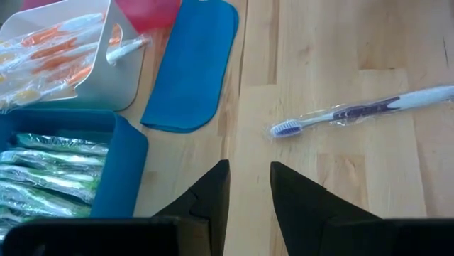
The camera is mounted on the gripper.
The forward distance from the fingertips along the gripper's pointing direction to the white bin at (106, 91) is 7 inches.
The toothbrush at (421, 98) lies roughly 8 inches from the fingertips.
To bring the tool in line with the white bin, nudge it left.
